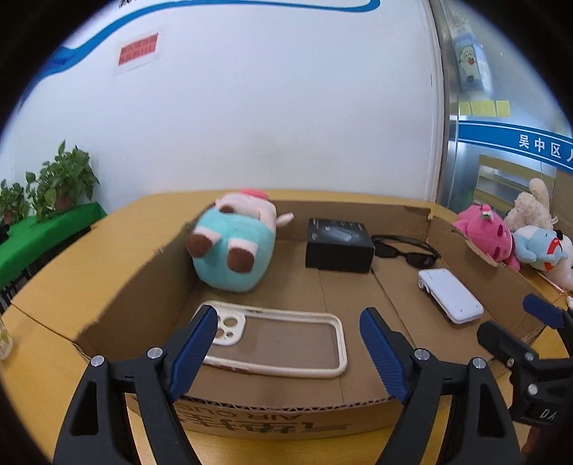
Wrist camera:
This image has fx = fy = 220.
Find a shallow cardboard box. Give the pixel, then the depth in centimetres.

(118, 297), 12.6 cm

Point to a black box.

(338, 246)

